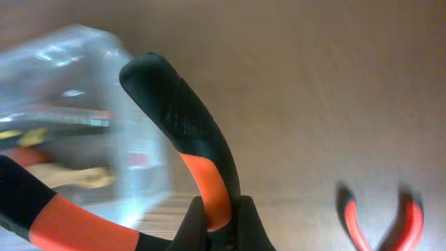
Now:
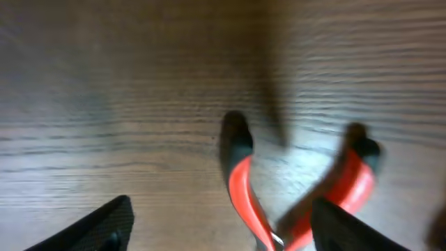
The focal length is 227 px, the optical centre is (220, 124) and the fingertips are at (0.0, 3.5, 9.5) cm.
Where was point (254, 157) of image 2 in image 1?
[356, 207]
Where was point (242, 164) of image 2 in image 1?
[351, 207]
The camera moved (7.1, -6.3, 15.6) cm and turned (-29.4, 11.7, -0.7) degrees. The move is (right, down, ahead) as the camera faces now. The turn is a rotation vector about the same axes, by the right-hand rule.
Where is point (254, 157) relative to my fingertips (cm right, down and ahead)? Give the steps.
In image 1: (356, 207)
Lens distortion: small
With the camera's turn undone = (356, 207) rotated by (29.4, -11.7, 0.7) degrees = (294, 86)
Parallax in y = 86 - 157 = -71 px
Pixels from centre = 86 - 124 = -38 px
Depth = (focal length · move down - pixels from centre · move ahead) / parallax = (227 · (-6.3) - (-38) · 15.6) / (-71) = (-1430.1 - (-592.8)) / (-71) = -837.3 / (-71) = 11.8 cm
Right of the camera = (x - centre x) · depth / focal length = (254 - 220) · 11.8 / 227 = 1.8 cm
Down from the camera = (y - centre y) · depth / focal length = (157 - 124) · 11.8 / 227 = 1.7 cm
From the fingertips = (right, down, depth) - fingertips = (1.8, 1.7, 11.8) - (0.0, 3.5, 9.5) = (1.8, -1.8, 2.3) cm
Between the fingers? no
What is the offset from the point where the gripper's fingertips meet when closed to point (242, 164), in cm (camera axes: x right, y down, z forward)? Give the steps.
In image 1: (351, 207)
Lens distortion: small
With the camera's turn undone = (351, 207) rotated by (29.4, -11.7, 0.7) degrees = (290, 86)
Parallax in y = 86 - 164 = -78 px
Pixels from centre = 86 - 124 = -38 px
Depth = (focal length · move down - pixels from centre · move ahead) / parallax = (227 · (-6.3) - (-38) · 15.6) / (-78) = (-1430.1 - (-592.8)) / (-78) = -837.3 / (-78) = 10.7 cm
Right of the camera = (x - centre x) · depth / focal length = (242 - 220) · 10.7 / 227 = 1.0 cm
Down from the camera = (y - centre y) · depth / focal length = (164 - 124) · 10.7 / 227 = 1.9 cm
From the fingertips = (right, down, depth) - fingertips = (1.0, 1.9, 10.7) - (0.0, 3.5, 9.5) = (1.0, -1.6, 1.2) cm
Between the fingers? no
